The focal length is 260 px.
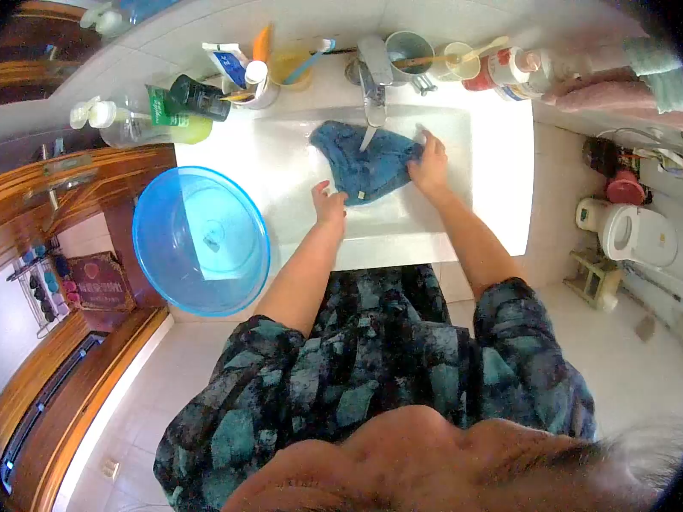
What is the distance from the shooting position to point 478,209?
519 mm

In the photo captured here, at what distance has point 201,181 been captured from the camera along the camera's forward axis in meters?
0.488

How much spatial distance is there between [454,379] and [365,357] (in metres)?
0.105

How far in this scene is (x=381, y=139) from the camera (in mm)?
566

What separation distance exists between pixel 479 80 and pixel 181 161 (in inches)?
24.41

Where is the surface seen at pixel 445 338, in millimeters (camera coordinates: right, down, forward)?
(111, 86, 253)

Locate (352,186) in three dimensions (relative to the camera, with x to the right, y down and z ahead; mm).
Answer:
(26, -167, 622)

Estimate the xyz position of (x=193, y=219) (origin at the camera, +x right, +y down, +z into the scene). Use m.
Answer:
(-0.333, -0.084, 0.525)

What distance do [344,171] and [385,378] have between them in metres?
0.491

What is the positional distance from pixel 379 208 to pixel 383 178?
0.073 m

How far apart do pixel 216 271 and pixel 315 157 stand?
355 millimetres

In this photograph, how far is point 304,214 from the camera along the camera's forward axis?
1.949ft

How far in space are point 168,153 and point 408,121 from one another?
1.789 feet

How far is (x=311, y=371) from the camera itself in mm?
237

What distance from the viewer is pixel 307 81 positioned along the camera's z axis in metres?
0.378

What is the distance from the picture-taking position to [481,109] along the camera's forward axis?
0.430 meters

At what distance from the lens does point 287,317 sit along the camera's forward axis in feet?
1.216

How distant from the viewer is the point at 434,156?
468mm
